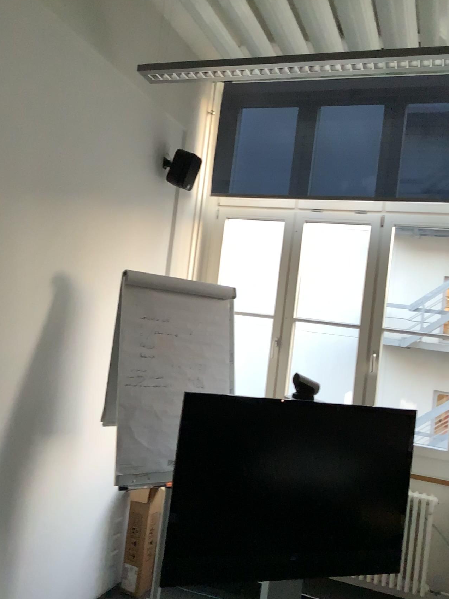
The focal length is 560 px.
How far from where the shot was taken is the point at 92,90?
9.38ft

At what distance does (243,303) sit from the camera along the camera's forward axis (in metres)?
4.40

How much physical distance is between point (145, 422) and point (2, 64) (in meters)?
1.78

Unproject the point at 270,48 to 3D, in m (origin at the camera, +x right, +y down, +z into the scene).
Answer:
(0.27, -1.50, 3.32)

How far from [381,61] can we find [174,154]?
1484 millimetres

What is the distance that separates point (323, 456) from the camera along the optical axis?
2.78m

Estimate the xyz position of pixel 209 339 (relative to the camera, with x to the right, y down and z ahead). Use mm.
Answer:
(-85, 227, 3179)

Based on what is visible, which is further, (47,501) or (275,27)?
(275,27)

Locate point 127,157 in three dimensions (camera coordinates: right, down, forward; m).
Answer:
(-0.56, -0.82, 3.24)

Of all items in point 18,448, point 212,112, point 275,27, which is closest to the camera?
point 18,448

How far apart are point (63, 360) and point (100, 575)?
56.2 inches

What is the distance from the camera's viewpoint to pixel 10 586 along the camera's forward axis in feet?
8.83

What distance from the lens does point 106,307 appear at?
3171 millimetres

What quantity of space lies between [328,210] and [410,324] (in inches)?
38.5

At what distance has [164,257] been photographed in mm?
3755

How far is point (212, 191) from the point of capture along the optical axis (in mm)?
4271

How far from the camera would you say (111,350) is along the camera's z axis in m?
3.04

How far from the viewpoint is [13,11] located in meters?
2.29

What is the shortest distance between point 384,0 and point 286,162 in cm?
164

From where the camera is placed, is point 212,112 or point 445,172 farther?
point 212,112

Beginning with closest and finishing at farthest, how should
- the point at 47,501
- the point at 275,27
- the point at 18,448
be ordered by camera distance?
the point at 18,448, the point at 47,501, the point at 275,27

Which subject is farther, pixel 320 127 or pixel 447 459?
pixel 320 127

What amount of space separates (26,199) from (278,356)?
229cm
